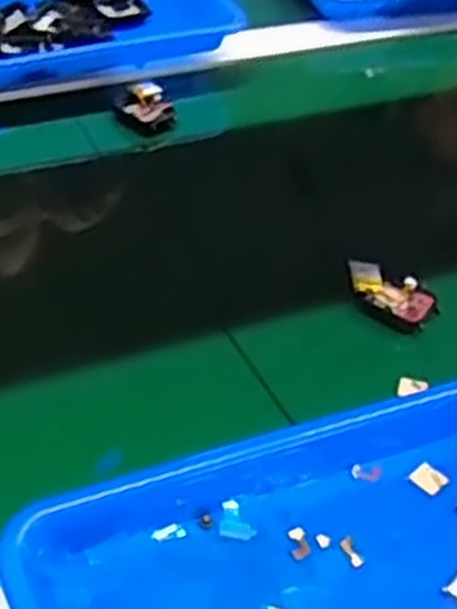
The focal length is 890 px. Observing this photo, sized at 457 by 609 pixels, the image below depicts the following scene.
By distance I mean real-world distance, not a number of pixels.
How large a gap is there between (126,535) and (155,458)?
67.7 cm

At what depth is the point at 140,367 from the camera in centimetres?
106.9

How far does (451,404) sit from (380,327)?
0.090m

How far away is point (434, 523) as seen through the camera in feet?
1.463

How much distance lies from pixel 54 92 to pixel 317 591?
47.1 cm

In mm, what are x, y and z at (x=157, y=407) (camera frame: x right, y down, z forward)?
(-87, 126, 1075)

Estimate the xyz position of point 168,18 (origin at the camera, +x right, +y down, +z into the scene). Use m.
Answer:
(-0.051, -0.234, 0.773)

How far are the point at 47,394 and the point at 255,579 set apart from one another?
2.317 ft

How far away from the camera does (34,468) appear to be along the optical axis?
106.1 centimetres

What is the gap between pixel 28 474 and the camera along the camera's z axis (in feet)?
3.477

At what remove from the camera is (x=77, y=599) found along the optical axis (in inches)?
14.91

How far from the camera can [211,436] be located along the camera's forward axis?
1075 millimetres

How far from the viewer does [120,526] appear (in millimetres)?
408

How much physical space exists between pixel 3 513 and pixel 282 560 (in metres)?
0.709

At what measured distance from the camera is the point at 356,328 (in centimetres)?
58.1

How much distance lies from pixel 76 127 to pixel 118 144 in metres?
0.034

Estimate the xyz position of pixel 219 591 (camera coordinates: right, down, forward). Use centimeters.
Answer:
(-0.4, 13.1, 39.5)

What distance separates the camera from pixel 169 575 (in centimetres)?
39.8
